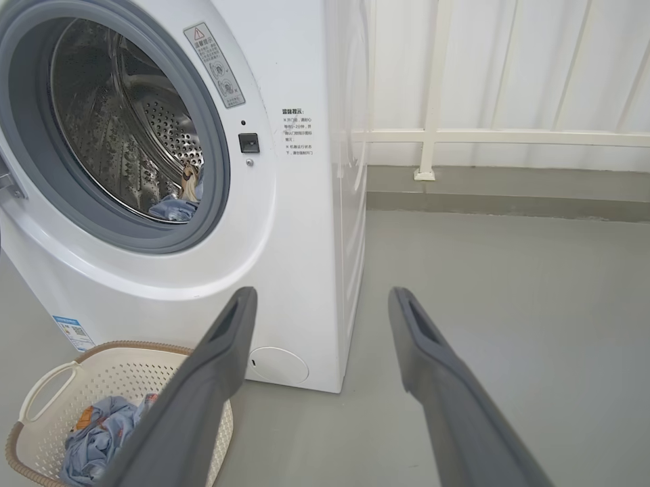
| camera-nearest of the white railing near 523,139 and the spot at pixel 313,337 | The spot at pixel 313,337 |
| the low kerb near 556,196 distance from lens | 100.1 cm |
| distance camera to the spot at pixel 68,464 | 43.7 cm |
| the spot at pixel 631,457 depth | 45.8 cm |
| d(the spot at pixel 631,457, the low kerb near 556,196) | 74.6 cm |
